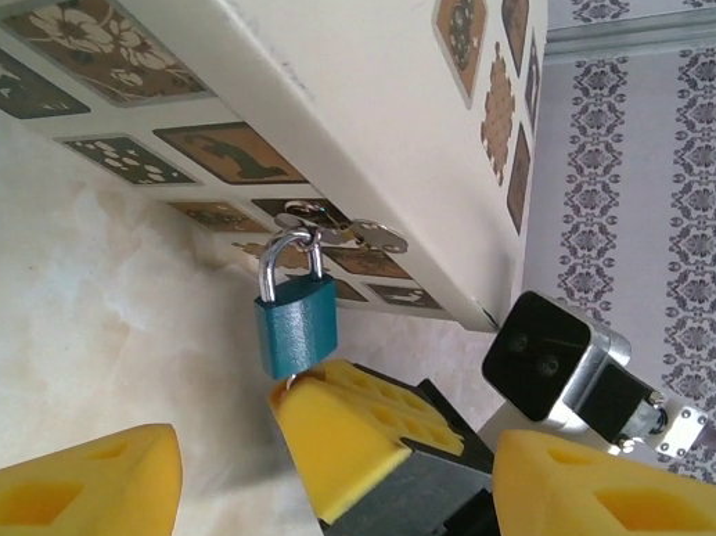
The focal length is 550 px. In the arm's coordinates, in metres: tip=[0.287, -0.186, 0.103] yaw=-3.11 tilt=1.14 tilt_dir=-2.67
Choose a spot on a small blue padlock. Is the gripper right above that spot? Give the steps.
Small blue padlock: at (297, 308)
Spot straight below the gripper: (19, 382)
Offset right in the image ≈ 0.047 m
Offset up in the image ≈ 0.017 m
Image right, in the arm's axes = (cos(yaw), sin(yaw)) = (cos(-3.11), sin(-3.11)) = (-1.000, -0.032)
Image up, in the arm's axes = (-sin(yaw), cos(yaw)) = (0.032, -1.000)
Move = offset right * image right + offset up * image up = 0.047 * (-1.000, -0.032) + 0.017 * (0.032, -1.000) = (-0.046, -0.019) m
New position = tip + move = (0.287, -0.186) + (-0.046, -0.019) = (0.241, -0.205) m
Distance to move = sqrt((-0.046)^2 + (-0.019)^2) = 0.050 m
Lined up (within 0.02 m)? 0.050 >= 0.02, so no
